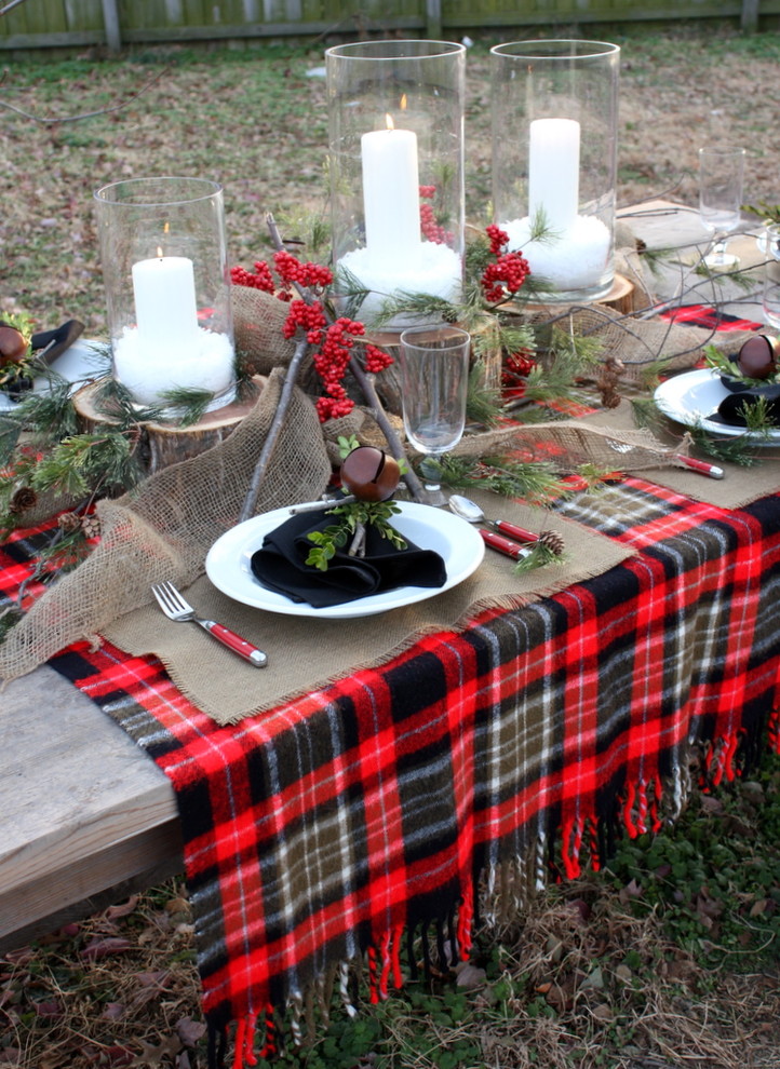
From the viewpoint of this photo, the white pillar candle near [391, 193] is 2.0 m away.
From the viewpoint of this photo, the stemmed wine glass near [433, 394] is 1.8 m away.
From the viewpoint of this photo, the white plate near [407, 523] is 1.8 m away.
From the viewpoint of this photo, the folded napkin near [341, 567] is 1.6 m away.
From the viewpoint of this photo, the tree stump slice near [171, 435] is 1.9 m away.
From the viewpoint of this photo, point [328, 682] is 1.6 m away.
